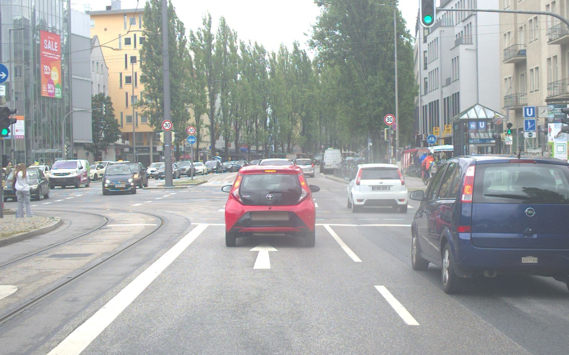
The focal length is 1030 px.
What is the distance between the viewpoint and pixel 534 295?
38.7 feet

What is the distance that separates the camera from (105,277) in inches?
529

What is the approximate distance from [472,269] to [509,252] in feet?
1.51

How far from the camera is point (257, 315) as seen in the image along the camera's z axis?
33.4ft

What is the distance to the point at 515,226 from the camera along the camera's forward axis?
10.8 metres

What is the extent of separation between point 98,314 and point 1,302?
1.54 meters

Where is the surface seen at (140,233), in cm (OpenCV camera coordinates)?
(-302, 116, 2159)

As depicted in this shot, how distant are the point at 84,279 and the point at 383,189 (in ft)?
58.3

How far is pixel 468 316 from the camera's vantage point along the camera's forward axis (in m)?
10.2

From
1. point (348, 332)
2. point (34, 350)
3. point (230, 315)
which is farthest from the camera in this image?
point (230, 315)

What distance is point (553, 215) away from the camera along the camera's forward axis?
426 inches

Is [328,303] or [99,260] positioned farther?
[99,260]

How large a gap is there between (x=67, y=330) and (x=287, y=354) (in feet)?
7.09

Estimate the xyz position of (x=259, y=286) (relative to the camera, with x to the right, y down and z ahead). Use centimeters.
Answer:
(-30, 131, 1238)

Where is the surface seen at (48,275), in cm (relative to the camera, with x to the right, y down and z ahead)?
(-315, 130, 1369)

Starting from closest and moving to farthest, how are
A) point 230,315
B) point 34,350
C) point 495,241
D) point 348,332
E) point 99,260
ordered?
point 34,350 → point 348,332 → point 230,315 → point 495,241 → point 99,260

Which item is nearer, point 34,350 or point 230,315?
point 34,350

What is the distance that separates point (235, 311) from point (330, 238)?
10.1m

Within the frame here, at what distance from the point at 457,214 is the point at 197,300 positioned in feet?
10.1

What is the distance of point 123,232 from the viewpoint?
71.4ft

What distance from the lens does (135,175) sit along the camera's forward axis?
167 ft

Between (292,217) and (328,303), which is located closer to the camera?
(328,303)

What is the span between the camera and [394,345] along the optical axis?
8487mm
